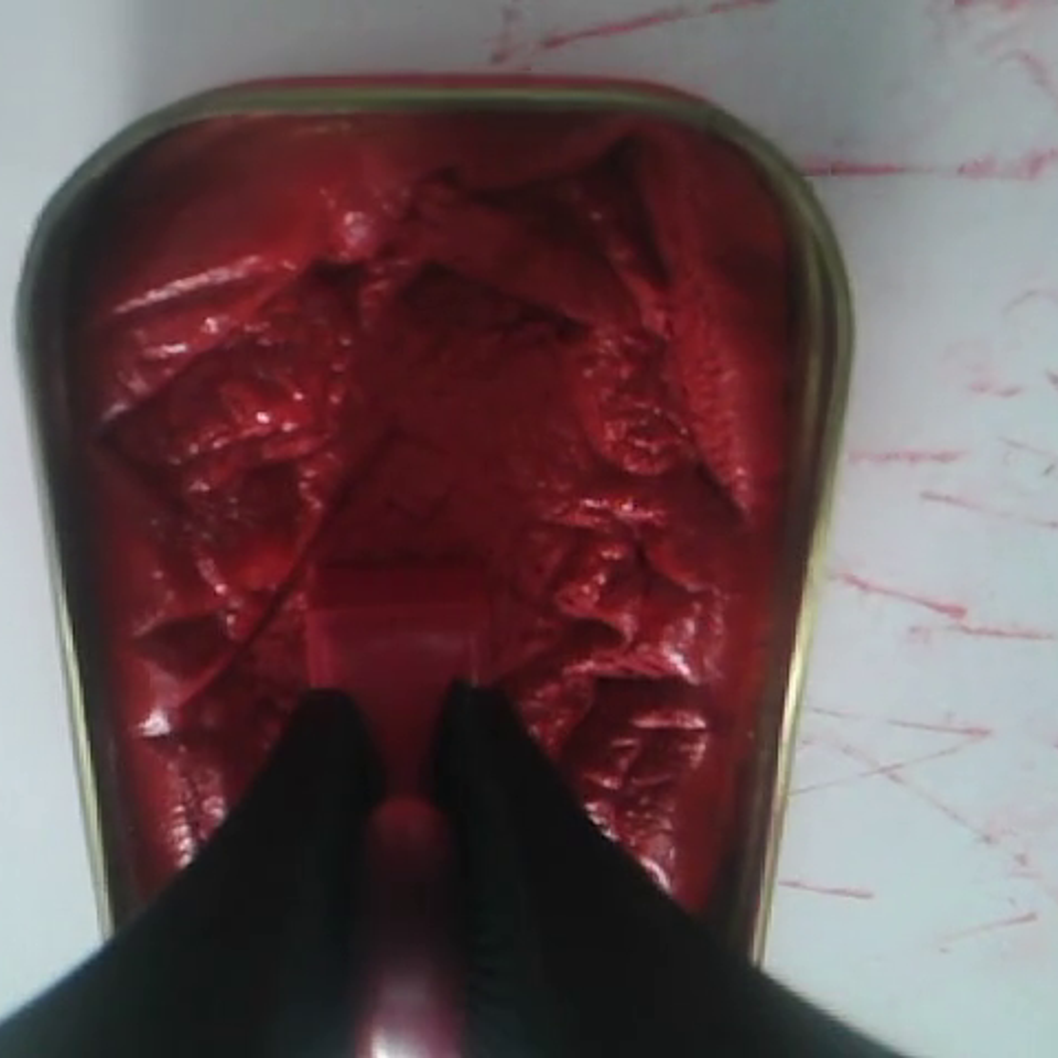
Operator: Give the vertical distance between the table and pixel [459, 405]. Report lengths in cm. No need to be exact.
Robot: It's 2 cm up.
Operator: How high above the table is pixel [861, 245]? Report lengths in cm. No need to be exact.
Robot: Its height is 0 cm.
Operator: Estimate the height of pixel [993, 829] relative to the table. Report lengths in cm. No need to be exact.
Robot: Its height is 0 cm.
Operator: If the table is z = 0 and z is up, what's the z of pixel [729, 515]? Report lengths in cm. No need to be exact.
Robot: Its height is 2 cm.
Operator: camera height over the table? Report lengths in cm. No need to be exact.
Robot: It's 13 cm up.
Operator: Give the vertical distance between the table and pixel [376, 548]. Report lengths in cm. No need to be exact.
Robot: It's 3 cm up.
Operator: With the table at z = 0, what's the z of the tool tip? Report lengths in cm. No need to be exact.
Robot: The tips are 4 cm up.
